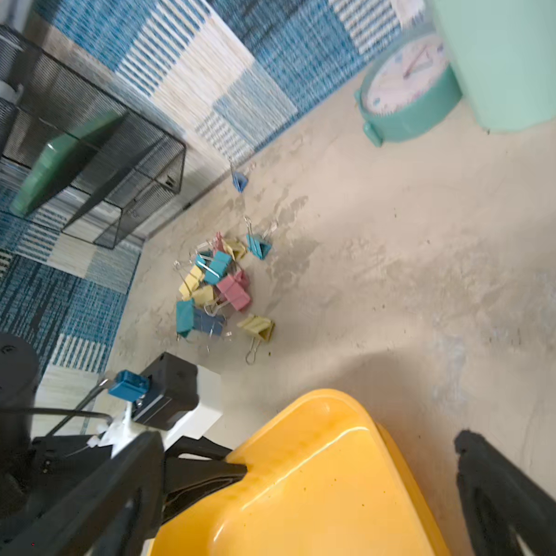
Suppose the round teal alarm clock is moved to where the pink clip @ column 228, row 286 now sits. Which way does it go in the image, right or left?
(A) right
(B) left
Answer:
B
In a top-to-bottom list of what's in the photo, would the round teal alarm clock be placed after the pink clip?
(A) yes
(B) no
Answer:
B
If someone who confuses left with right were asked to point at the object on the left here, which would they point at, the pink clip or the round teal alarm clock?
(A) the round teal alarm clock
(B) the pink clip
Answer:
A
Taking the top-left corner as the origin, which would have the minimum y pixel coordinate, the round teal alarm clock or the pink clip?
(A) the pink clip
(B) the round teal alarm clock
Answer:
B
